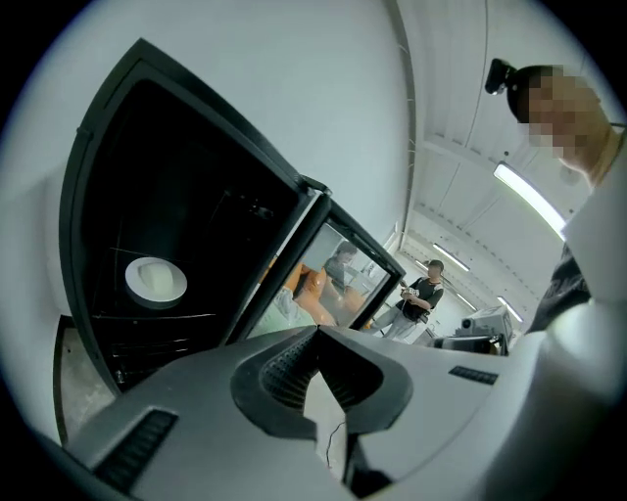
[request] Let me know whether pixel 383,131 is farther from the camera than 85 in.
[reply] No.
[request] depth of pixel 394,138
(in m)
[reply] Approx. 1.38 m.
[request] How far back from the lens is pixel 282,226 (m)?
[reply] Approx. 0.31 m.
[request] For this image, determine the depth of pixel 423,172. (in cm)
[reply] Approx. 216 cm.
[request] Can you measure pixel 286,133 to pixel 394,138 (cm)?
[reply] Approx. 149 cm.
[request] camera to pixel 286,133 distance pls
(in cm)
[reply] Approx. 67 cm.
